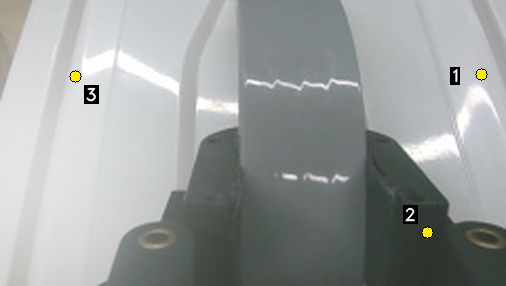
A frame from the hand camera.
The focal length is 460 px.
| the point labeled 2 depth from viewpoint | 3 inches |
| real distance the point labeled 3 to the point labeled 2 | 5 inches |
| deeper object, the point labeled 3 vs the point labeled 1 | the point labeled 3 |
